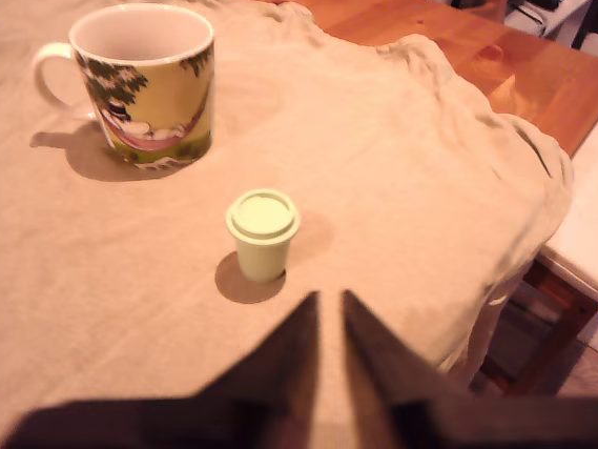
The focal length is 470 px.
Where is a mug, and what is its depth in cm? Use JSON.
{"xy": [150, 81], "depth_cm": 26.1}
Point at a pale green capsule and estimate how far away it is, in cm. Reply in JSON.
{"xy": [262, 232], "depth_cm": 22.1}
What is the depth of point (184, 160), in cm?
31.1
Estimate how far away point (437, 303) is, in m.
0.251
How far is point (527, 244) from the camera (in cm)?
29.8
